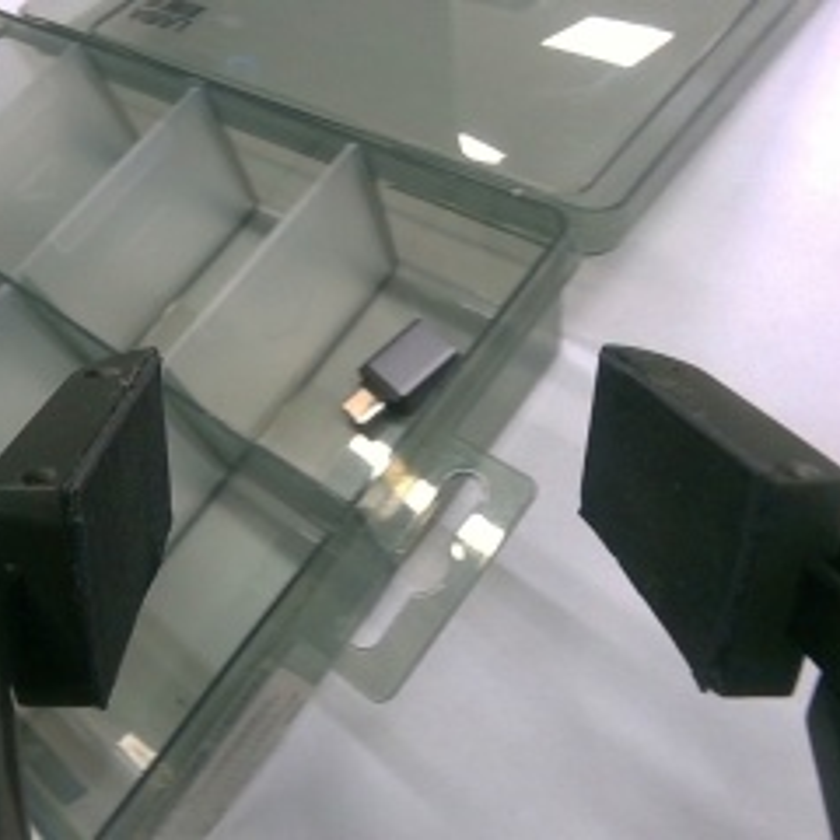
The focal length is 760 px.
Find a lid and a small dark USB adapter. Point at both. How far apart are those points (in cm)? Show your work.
Lid: at (554, 96), depth: about 20.1 cm
Small dark USB adapter: at (414, 358), depth: about 16.6 cm
Offset across the image: about 8.3 cm
Depth offset = 20.1 - 16.6 = 3.5 cm
Distance = sqrt(offset across the image^2 + depth offset^2) = sqrt(8.3^2 + 3.5^2) = 9.0 cm
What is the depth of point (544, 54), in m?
0.209
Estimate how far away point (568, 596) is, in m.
0.144
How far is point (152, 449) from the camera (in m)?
0.094
